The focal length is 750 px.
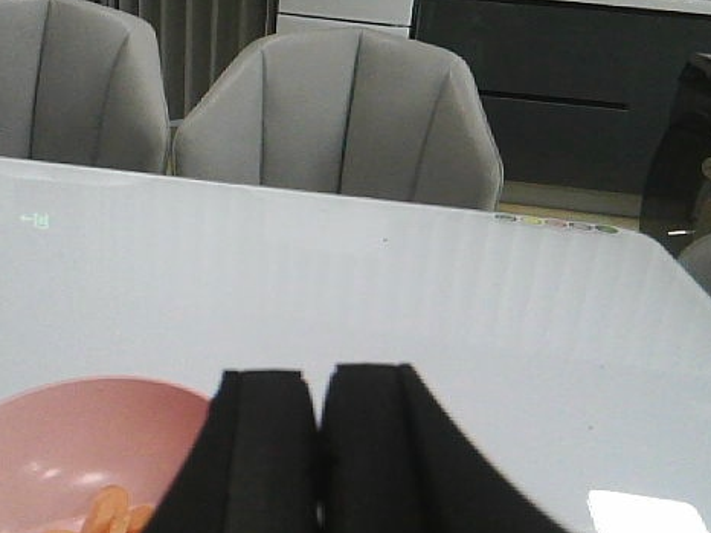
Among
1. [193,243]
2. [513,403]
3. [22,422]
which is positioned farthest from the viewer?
[193,243]

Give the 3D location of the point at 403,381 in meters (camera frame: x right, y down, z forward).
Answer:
(0.007, 0.017, 0.111)

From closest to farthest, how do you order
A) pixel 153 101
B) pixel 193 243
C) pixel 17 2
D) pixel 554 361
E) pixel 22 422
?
pixel 22 422
pixel 554 361
pixel 193 243
pixel 153 101
pixel 17 2

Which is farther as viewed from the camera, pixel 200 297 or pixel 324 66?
pixel 324 66

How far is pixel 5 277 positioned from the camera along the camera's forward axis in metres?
0.601

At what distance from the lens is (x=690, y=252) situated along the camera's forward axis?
816mm

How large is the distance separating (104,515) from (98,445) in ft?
0.131

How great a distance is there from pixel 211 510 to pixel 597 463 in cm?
43.7

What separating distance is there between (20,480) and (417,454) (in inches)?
12.56

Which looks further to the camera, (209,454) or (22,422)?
(22,422)

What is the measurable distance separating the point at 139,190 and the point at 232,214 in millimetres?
123

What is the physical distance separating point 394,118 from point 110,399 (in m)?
0.837

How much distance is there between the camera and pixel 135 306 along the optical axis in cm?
58.1

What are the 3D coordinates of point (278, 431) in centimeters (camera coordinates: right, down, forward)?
(-1.0, 2.0, 9.5)

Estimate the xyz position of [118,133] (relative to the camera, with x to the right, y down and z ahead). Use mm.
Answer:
(-358, -200, 1103)

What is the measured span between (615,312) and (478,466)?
0.631m

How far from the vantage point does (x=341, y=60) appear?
117.0cm

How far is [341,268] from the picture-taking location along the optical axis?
2.288 ft

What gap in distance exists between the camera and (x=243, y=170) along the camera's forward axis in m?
1.132

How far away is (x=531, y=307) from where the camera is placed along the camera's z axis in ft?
2.189

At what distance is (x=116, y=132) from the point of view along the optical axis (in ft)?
3.627

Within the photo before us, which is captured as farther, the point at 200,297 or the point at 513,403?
the point at 200,297

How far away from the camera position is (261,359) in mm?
531
